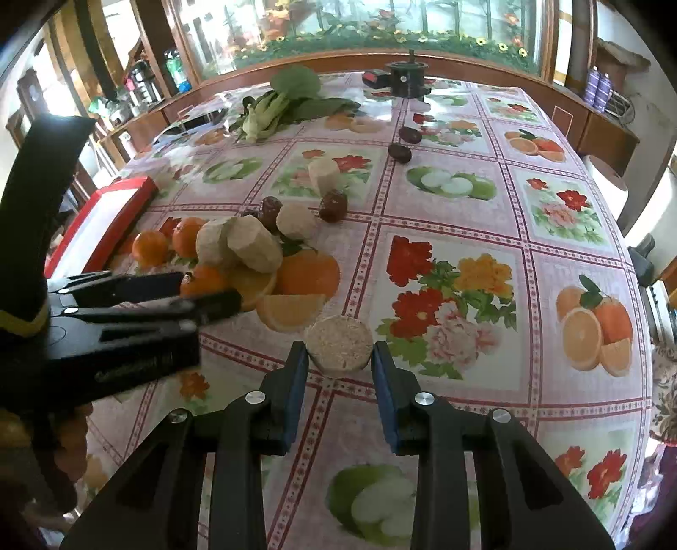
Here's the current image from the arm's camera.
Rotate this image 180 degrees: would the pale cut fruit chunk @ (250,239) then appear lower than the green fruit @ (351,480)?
yes

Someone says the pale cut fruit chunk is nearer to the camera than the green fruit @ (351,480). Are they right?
no

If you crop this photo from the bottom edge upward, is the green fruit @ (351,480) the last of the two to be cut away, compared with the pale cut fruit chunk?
no

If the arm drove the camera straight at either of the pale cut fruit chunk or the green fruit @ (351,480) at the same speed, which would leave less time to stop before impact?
the green fruit

